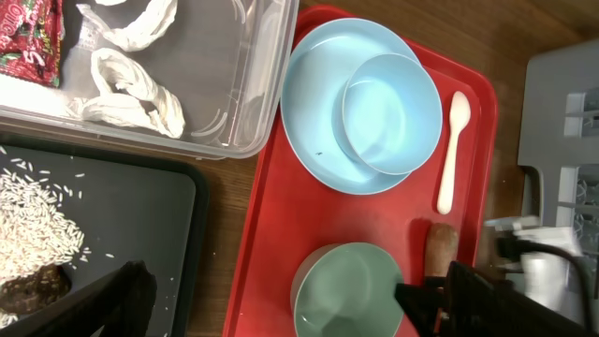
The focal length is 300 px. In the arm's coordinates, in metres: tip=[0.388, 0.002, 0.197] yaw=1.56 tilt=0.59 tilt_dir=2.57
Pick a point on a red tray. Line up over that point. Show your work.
Red tray: at (304, 216)
Going straight down, the gripper lands at: (226, 210)
Error right in the picture: about 0.080 m
Error up in the picture: about -0.009 m
Picture right, in the arm's axes = (cos(yaw), sin(yaw)) = (cos(1.56), sin(1.56)) = (0.011, 1.000)
Picture up, in the arm's axes = (-sin(yaw), cos(yaw)) = (-1.000, 0.011)
Move = error right * picture right + error up * picture up = 0.080 * (0.011, 1.000) + (-0.009) * (-1.000, 0.011) = (0.010, 0.080) m
Goal = tip + move = (0.388, 0.002) + (0.010, 0.080) = (0.398, 0.082) m
Distance to move = sqrt(0.010^2 + 0.080^2) = 0.081 m
Lined up already (within 0.02 m)? 0.081 >= 0.02, so no
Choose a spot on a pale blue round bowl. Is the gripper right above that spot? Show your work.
Pale blue round bowl: at (387, 118)
Going straight down, the gripper lands at: (226, 210)
Error right in the picture: about 0.180 m
Error up in the picture: about 0.100 m
Picture right, in the arm's axes = (cos(yaw), sin(yaw)) = (cos(1.56), sin(1.56)) = (0.011, 1.000)
Picture up, in the arm's axes = (-sin(yaw), cos(yaw)) = (-1.000, 0.011)
Move = error right * picture right + error up * picture up = 0.180 * (0.011, 1.000) + 0.100 * (-1.000, 0.011) = (-0.098, 0.181) m
Goal = tip + move = (0.388, 0.002) + (-0.098, 0.181) = (0.290, 0.183) m
Distance to move = sqrt((-0.098)^2 + 0.181^2) = 0.206 m
Lined up (within 0.02 m)? 0.206 >= 0.02, so no
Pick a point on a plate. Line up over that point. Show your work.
Plate: at (343, 42)
Going straight down, the gripper lands at: (226, 210)
Error right in the picture: about 0.121 m
Error up in the picture: about 0.177 m
Picture right, in the arm's axes = (cos(yaw), sin(yaw)) = (cos(1.56), sin(1.56)) = (0.011, 1.000)
Picture up, in the arm's axes = (-sin(yaw), cos(yaw)) = (-1.000, 0.011)
Move = error right * picture right + error up * picture up = 0.121 * (0.011, 1.000) + 0.177 * (-1.000, 0.011) = (-0.176, 0.123) m
Goal = tip + move = (0.388, 0.002) + (-0.176, 0.123) = (0.212, 0.125) m
Distance to move = sqrt((-0.176)^2 + 0.123^2) = 0.215 m
Lined up already (within 0.02 m)? 0.215 >= 0.02, so no
